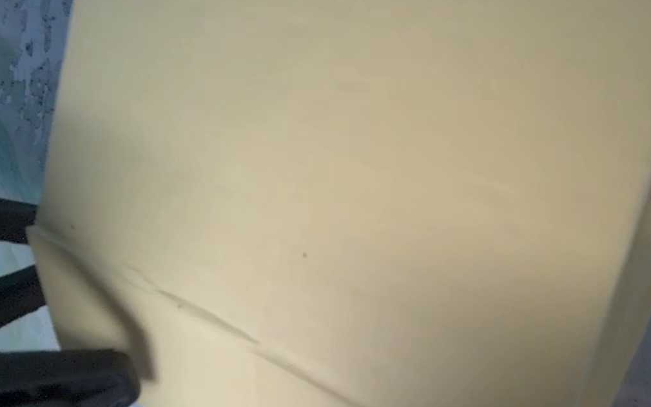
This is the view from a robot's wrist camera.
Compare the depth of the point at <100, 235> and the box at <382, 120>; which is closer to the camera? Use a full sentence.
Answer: Of the box at <382, 120> and the point at <100, 235>, the one nearer the lens is the box at <382, 120>.
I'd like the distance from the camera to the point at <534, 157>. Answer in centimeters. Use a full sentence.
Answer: The camera sees the point at <534, 157> at a depth of 6.3 cm.
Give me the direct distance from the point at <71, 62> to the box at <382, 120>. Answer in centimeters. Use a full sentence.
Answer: The box at <382, 120> lies at a distance from the point at <71, 62> of about 8.7 cm.
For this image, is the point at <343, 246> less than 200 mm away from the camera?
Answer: Yes
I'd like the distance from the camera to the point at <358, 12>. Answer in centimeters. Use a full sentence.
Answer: The distance between the lens and the point at <358, 12> is 8.2 cm.
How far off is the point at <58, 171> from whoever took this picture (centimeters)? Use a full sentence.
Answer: The depth of the point at <58, 171> is 13.3 cm.
